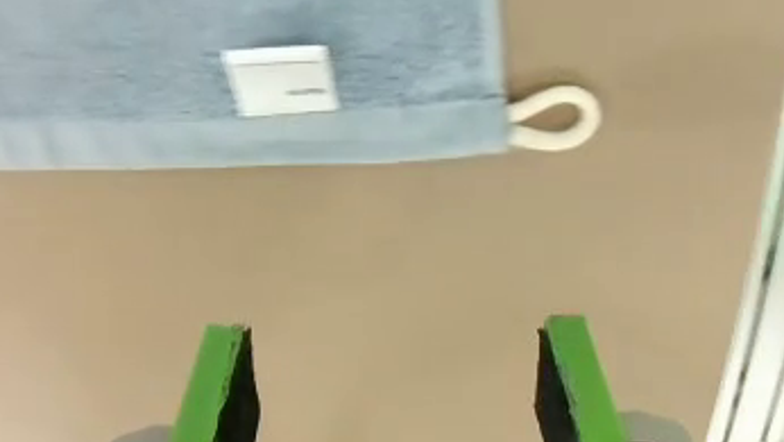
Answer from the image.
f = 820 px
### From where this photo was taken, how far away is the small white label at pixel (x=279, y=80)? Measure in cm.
26.8

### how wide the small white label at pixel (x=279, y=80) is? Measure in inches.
0.9

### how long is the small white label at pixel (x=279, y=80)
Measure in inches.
1.4

